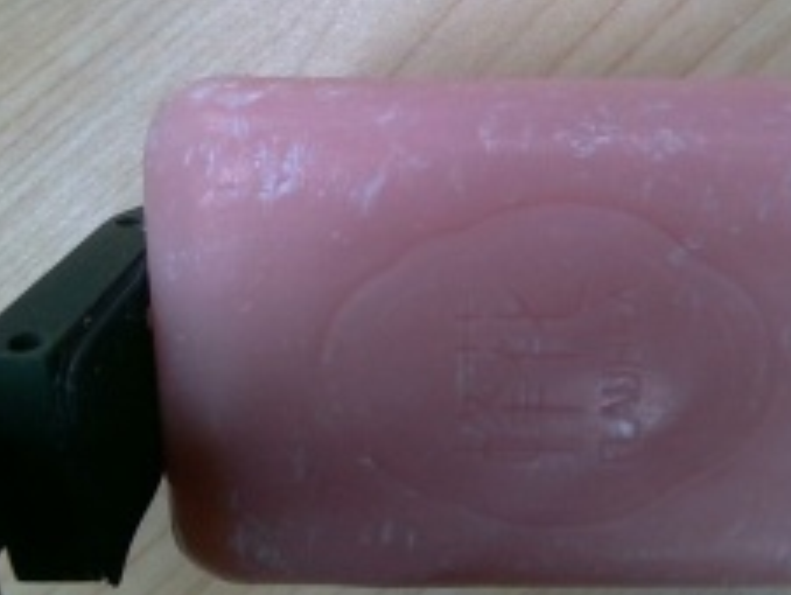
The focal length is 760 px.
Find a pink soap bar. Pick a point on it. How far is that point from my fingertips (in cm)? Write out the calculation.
Where the fingertips would meet: at (506, 278), depth ~ 11.4 cm
Pink soap bar: at (547, 302), depth ~ 6.8 cm
Ahead = object depth - fingertip depth = 6.8 - 11.4 = -4.6 cm
Right of the fingertips ~ 0.0 cm
Down from the fingertips ~ -0.1 cm
Distance = sqrt(ahead**2 + right**2 + down**2) = sqrt((-4.6)**2 + 0.0**2 + (-0.1)**2) = 4.6 cm
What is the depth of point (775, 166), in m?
0.066
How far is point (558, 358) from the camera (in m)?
0.069
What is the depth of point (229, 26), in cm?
11.0
